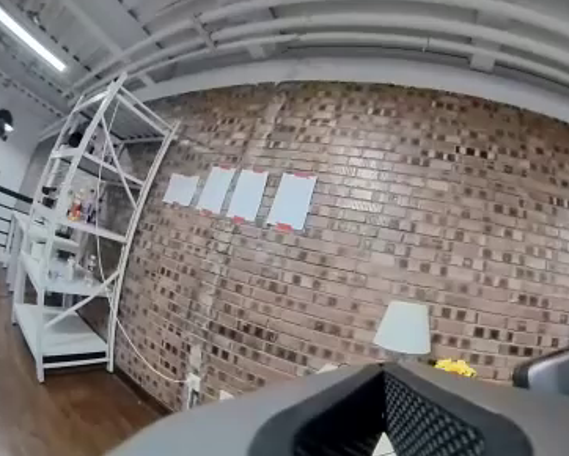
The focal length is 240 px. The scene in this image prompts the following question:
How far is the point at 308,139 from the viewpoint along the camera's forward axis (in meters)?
1.357

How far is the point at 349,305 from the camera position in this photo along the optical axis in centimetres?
100.1

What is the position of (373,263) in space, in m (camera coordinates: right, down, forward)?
(0.391, 0.159, 1.004)

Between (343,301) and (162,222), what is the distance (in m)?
1.343

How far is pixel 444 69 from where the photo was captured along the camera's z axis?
3.676 feet

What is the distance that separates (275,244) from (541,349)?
139.1cm

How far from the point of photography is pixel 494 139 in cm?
88.3

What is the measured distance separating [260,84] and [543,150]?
1913 millimetres

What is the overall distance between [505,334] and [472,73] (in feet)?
5.094

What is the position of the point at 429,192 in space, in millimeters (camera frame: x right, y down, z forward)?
(670, -182, 971)

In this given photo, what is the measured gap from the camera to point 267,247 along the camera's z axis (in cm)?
126.7

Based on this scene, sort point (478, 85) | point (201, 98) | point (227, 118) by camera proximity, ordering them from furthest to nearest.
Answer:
point (201, 98) > point (227, 118) > point (478, 85)

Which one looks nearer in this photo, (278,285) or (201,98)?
(278,285)

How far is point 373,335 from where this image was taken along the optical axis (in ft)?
3.010

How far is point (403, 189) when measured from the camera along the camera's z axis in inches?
40.74

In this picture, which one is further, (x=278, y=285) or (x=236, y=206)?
(x=236, y=206)

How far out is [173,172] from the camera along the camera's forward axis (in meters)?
1.804

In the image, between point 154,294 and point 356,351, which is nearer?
point 356,351

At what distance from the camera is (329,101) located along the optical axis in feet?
4.550

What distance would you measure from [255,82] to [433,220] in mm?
1616

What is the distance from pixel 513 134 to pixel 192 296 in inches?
79.93

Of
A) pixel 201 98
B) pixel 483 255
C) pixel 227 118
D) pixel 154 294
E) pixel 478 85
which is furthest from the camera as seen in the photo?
pixel 201 98

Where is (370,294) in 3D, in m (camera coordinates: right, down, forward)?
(0.365, 0.298, 0.972)
